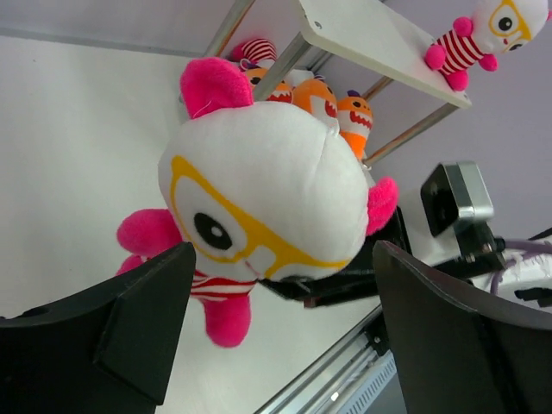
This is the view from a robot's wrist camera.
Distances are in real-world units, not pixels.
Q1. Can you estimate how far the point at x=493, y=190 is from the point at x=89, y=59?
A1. 0.925 m

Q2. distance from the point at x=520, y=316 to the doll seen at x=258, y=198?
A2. 0.100 m

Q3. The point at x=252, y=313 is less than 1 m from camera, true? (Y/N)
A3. Y

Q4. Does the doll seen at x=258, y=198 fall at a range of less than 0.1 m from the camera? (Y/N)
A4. N

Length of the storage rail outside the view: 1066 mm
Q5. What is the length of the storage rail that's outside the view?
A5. 1066 mm

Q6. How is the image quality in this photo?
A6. Fairly clear, though a little soft.

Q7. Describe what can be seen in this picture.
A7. A plush toy with a white head and a yellow mask shape around its eye is in front of two dark gripper fingers. Behind it is a white shelf with metal posts, holding more plush toys, some of them orange. There is also a dark mechanical device on the right, against pale walls and surfaces.

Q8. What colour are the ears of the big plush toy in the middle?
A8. Its ears are bright pink.

